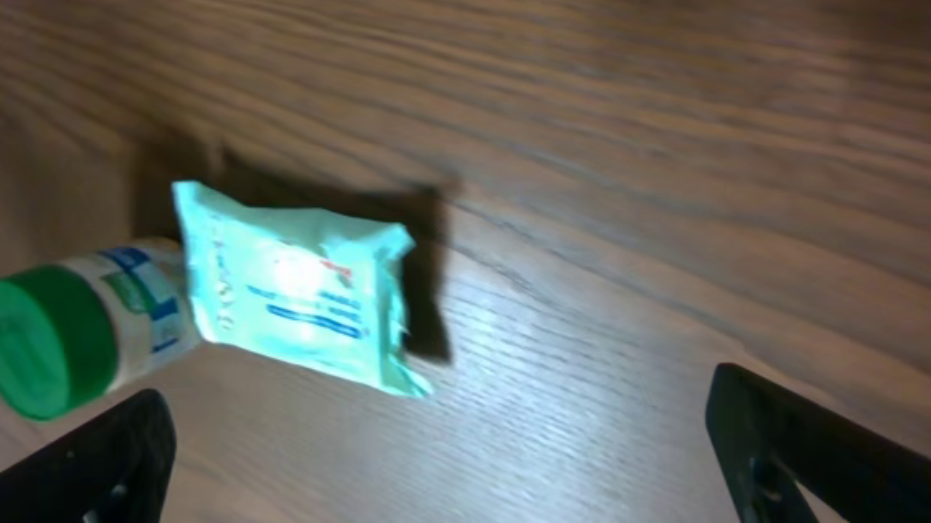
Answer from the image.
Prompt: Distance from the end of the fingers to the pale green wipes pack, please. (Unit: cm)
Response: 13.9 cm

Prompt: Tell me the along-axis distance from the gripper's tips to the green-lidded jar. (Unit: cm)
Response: 11.2 cm

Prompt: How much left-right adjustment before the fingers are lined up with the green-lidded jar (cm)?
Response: left 14.5 cm

